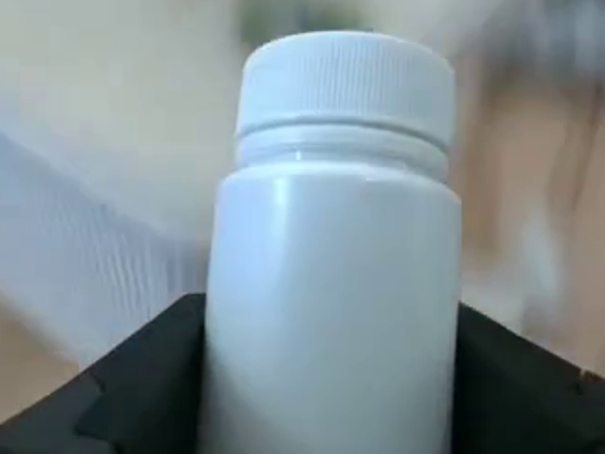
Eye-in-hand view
What's the camera's distance to the spot at pixel (585, 287)? Its depth is about 17.0 in.
Depth of the small white bottle at (339, 249) from the viewer? 3.2 in or so.
The spot at pixel (219, 401) — depth? About 3.3 in.
Measure how far the small white bottle at (339, 249) and the spot at pixel (330, 87) are from each other. About 0.9 in apart.
